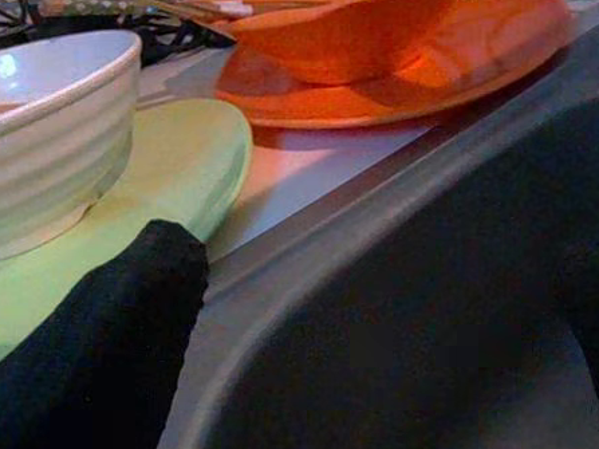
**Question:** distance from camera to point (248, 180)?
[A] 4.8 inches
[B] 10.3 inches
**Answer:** B

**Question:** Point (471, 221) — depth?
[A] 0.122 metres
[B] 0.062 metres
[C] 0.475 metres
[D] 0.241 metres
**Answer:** D

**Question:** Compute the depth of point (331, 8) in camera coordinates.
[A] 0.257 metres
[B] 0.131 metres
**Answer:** A

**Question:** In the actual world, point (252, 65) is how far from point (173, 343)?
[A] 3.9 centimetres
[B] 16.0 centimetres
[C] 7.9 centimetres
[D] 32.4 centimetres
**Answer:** D

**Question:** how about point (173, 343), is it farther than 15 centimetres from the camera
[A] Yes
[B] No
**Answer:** B

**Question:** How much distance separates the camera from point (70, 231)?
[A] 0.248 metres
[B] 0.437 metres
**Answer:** A

